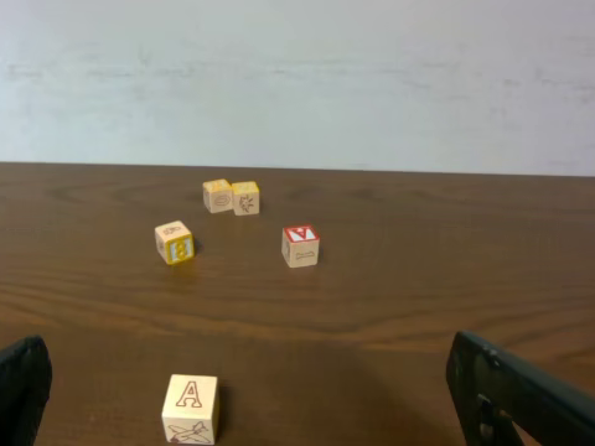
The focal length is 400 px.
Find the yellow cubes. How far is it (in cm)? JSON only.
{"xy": [226, 198], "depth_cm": 48.6}
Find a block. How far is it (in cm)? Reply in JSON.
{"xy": [191, 409], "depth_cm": 23.5}
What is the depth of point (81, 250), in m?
0.431
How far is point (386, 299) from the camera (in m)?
0.353
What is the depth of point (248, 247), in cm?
42.9
